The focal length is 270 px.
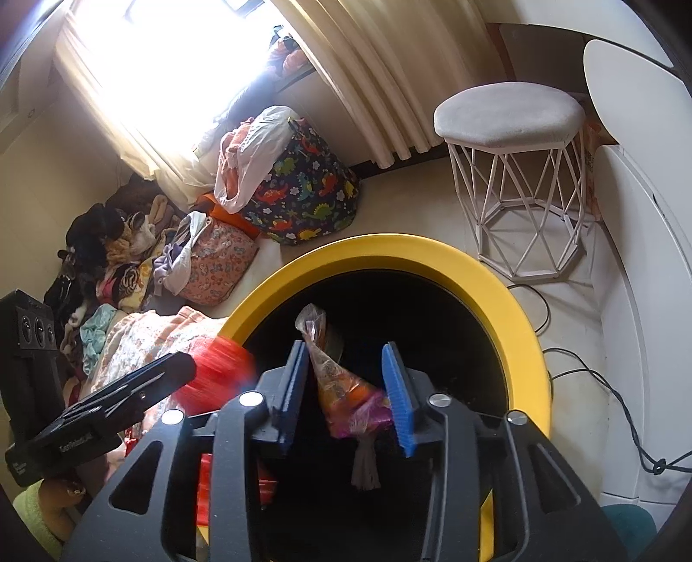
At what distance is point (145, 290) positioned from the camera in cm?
138.0

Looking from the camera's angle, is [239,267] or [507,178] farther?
[239,267]

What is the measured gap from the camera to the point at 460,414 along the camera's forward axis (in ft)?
0.222

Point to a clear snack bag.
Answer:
(342, 389)

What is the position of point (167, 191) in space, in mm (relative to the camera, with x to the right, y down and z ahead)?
(-1228, -643, 1468)

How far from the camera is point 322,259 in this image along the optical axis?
22.7 centimetres

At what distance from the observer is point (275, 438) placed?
0.064m

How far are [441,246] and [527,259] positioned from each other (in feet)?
2.154

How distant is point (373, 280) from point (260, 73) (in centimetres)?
129.7

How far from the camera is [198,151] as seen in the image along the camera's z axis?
1.373 metres

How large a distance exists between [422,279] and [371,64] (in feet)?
3.177

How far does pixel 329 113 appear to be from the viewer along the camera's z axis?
103.6 centimetres

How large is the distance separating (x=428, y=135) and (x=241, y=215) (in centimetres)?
90.6

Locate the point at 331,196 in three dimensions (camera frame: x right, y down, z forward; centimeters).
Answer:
(-5.1, -37.3, 108.4)

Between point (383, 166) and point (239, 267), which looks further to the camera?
point (239, 267)

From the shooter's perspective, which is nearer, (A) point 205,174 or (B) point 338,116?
(B) point 338,116

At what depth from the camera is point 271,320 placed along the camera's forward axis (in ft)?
0.805

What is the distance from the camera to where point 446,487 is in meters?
0.043
